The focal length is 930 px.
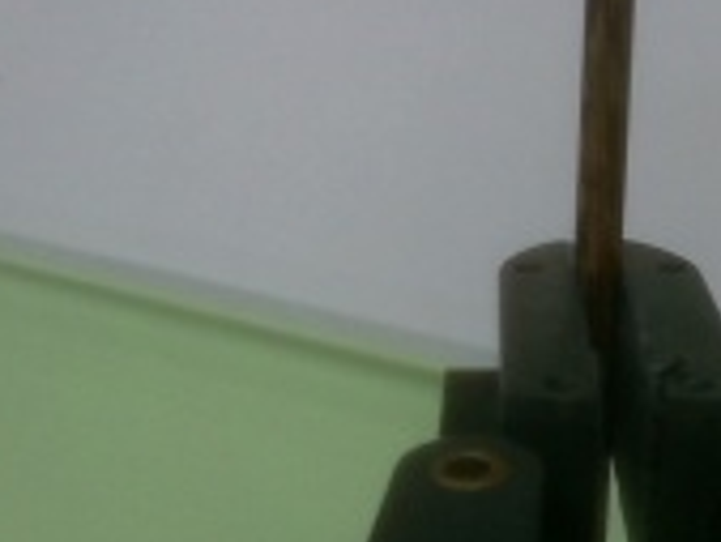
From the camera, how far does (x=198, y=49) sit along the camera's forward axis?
0.344 m

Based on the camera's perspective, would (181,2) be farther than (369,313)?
Yes

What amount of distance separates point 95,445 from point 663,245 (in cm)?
18.3

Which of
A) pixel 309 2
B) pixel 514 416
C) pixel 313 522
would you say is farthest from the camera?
pixel 309 2

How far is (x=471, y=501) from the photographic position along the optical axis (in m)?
0.067

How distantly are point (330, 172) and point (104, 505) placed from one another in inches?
4.84

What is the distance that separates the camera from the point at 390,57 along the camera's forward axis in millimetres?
313

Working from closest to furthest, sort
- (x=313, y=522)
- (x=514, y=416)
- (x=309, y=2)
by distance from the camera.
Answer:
(x=514, y=416)
(x=313, y=522)
(x=309, y=2)

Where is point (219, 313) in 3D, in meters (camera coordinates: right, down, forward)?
(-0.041, 0.013, 0.293)

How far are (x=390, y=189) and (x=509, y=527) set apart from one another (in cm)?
23.7

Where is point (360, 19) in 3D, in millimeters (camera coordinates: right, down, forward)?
(1, -87, 323)

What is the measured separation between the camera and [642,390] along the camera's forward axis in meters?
0.079

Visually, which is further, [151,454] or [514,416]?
[151,454]

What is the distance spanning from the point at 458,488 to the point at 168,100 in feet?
0.957

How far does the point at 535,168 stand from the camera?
0.281 metres

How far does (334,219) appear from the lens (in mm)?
300

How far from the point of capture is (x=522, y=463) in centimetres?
7.1

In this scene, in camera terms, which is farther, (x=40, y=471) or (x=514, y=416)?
(x=40, y=471)

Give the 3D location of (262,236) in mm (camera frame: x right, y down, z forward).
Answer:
(-30, -11, 308)

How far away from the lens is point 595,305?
3.80 inches

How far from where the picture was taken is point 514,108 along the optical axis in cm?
29.0

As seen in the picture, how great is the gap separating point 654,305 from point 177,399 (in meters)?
0.227

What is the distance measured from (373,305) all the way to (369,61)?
0.285ft
